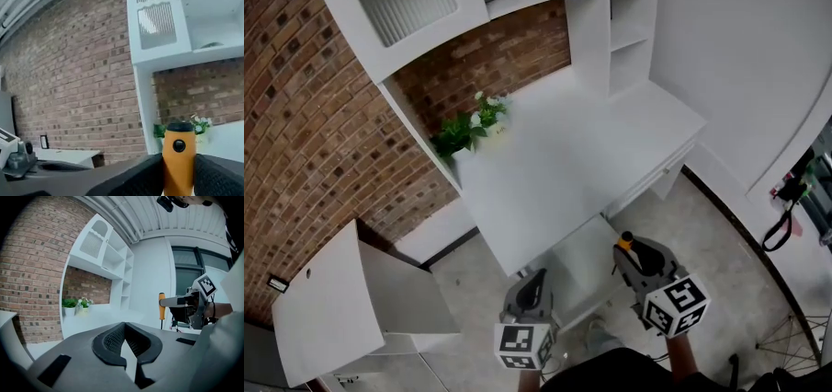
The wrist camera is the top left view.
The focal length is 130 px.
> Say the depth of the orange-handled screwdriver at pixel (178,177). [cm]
9.0 centimetres.
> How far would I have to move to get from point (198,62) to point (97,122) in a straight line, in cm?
Straight line: 90.6 centimetres.
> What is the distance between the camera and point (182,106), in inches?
That's 32.3 inches.
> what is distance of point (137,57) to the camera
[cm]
Looks like 63.8 centimetres.
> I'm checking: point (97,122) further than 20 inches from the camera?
yes
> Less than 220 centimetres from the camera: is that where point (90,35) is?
yes
